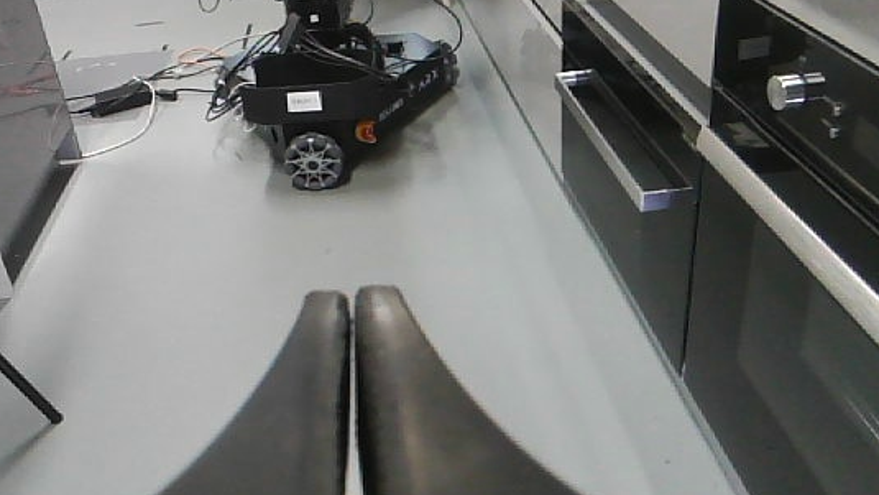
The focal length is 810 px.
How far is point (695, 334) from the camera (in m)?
1.155
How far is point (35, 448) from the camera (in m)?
1.384
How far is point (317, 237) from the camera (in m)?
1.845
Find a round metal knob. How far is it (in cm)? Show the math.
Position in the image: (786, 89)
Edges: (767, 93), (821, 90)
Apparent size = √((821 - 767)² + (93 - 90)²) = 54 px
Actual size ≈ 4.9 cm
Depth = focal length · actual size / apparent size = 810 · 4.9 / 54 = 73.5 cm
